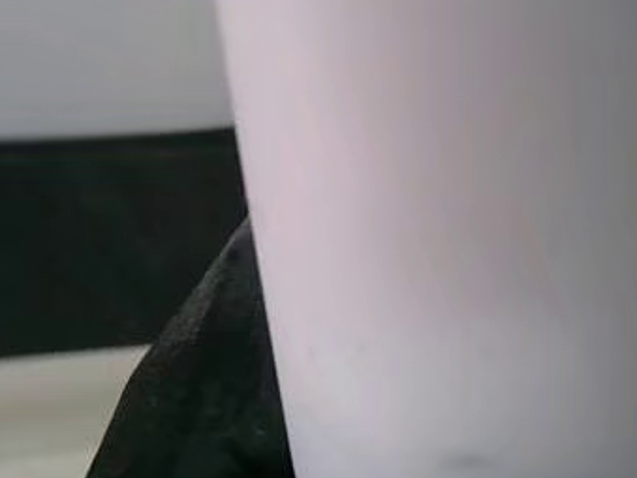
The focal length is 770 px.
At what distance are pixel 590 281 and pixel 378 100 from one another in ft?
0.063

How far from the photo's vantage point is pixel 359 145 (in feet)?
0.170

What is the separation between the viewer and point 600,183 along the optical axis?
49 millimetres

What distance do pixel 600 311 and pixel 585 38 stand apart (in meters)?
0.020

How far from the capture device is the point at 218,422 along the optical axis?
0.199ft

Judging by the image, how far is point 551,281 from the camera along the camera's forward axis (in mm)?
52

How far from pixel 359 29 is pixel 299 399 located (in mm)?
27

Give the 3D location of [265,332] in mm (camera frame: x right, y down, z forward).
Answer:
(-4, 8, 66)

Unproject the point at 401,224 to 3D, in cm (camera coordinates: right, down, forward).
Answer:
(0.6, -0.1, 5.3)

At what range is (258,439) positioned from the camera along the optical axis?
0.198 ft

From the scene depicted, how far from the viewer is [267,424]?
0.061 m

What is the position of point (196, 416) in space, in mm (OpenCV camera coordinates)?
(-9, 13, 61)

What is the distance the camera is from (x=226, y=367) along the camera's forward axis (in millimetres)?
63

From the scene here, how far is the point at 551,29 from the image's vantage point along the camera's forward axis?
0.144ft

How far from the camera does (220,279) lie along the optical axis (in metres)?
0.071
